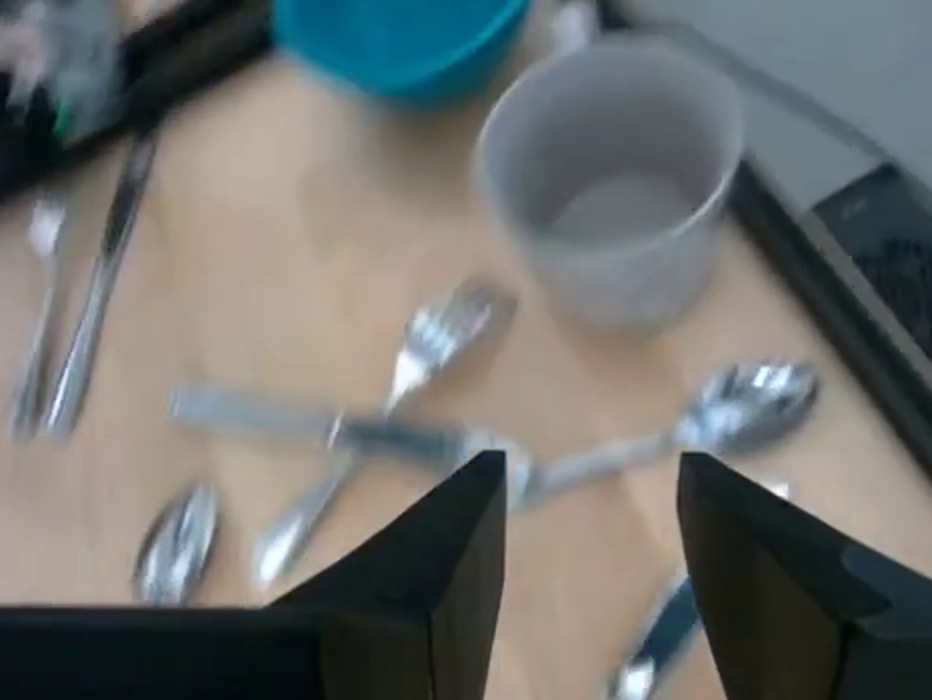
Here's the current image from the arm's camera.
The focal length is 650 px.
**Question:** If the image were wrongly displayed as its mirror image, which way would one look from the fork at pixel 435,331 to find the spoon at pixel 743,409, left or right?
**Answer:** left

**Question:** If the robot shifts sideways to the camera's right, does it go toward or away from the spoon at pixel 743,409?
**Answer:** toward

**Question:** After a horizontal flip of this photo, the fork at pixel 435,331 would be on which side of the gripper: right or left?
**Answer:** right

